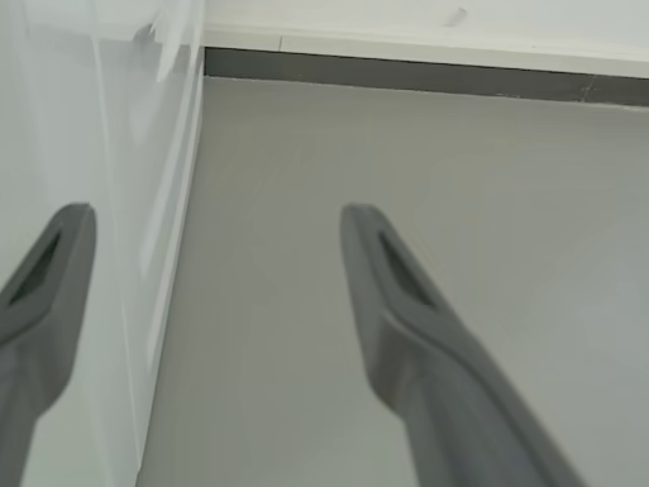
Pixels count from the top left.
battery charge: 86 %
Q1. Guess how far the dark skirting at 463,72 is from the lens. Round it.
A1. 0.84 m.

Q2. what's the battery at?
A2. The battery is at 86 %.

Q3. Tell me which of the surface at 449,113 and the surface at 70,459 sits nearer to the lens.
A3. The surface at 70,459.

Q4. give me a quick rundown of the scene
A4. The view shows a plain grey floor meeting a white wall, with a dark strip running along the base. Whitish, glossy sheeting hangs down the left side. Two grey gripper fingers reach in from the bottom, spread apart.

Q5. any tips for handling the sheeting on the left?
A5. It looks thin and loose, so pinch a fold gently and pull slowly so it doesn't tear or snag.

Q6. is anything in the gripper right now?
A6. Nothing between the fingers

